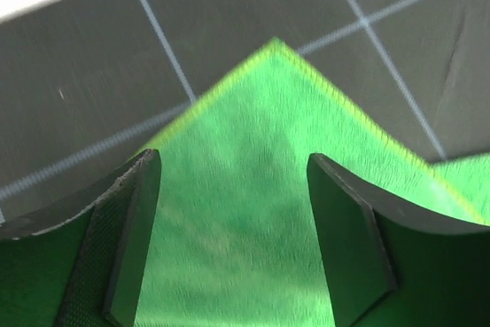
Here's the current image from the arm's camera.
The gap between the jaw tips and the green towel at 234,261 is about 5 centimetres.
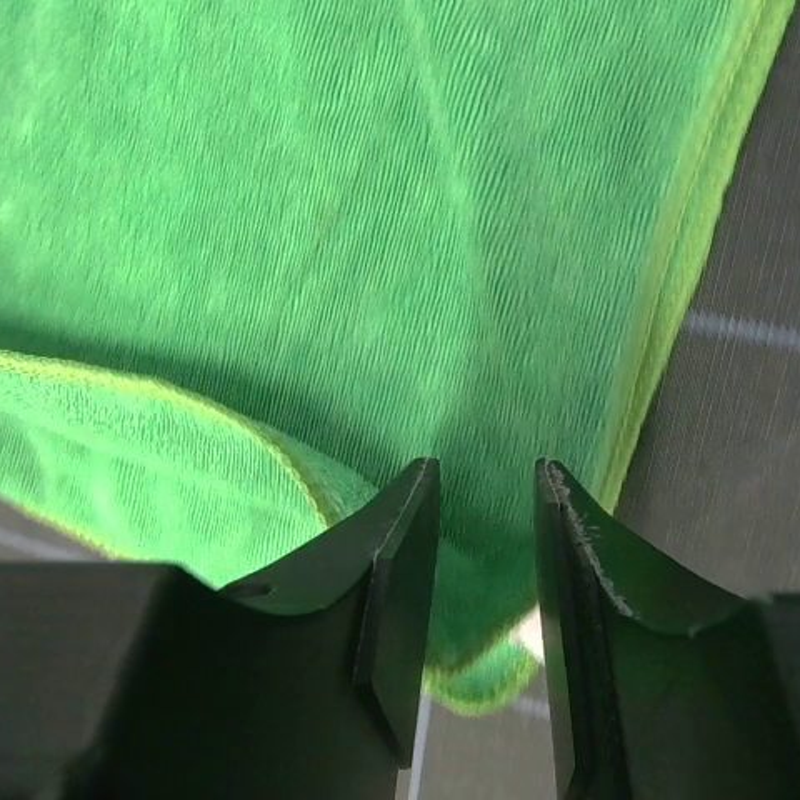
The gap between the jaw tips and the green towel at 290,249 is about 7 centimetres.
